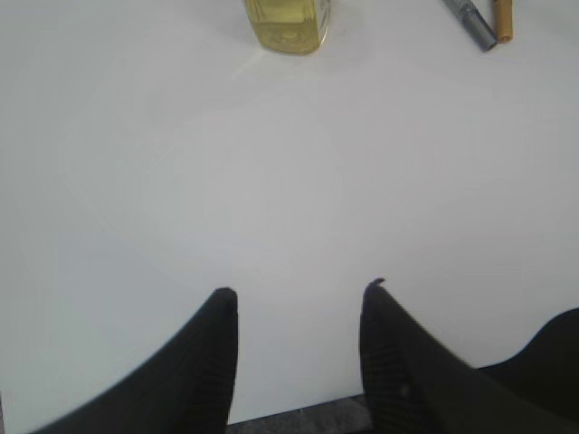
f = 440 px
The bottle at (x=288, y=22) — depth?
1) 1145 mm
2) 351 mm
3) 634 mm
2)
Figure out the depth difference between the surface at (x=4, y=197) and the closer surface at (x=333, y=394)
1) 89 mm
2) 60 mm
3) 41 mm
2)
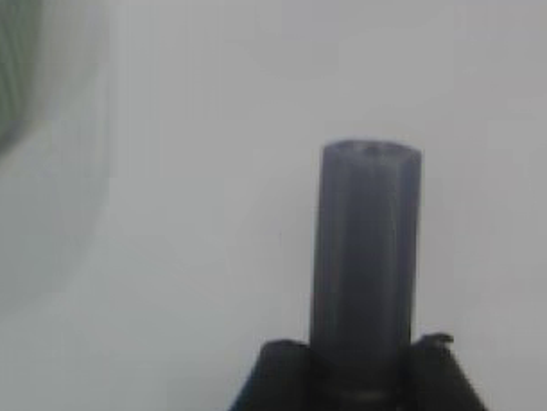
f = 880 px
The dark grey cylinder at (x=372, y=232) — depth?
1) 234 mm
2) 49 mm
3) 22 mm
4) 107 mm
4)
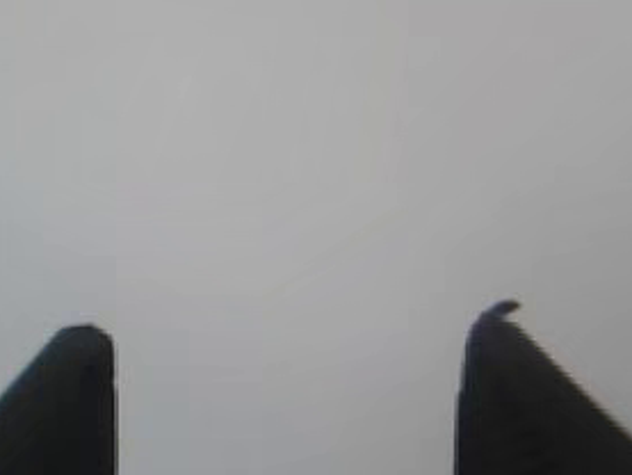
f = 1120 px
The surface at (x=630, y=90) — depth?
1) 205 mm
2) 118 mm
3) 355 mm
3)
